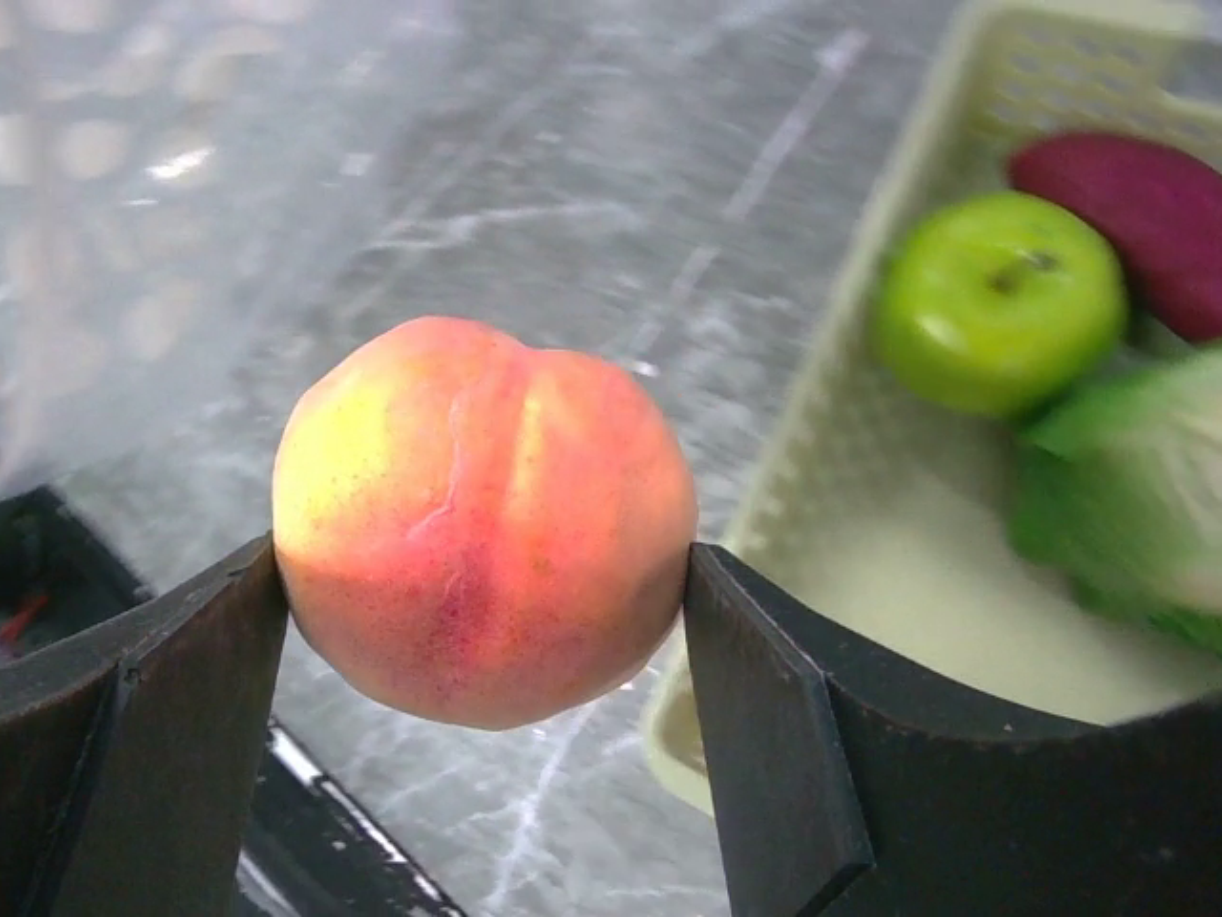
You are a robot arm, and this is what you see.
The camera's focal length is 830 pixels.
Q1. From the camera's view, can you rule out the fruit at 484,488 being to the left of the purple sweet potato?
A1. no

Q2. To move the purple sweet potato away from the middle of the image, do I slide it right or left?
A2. right

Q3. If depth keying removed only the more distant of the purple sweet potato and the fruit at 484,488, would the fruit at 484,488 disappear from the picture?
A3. no

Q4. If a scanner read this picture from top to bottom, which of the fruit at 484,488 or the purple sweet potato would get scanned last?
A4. the fruit

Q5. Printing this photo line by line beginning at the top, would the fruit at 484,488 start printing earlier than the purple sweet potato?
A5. no

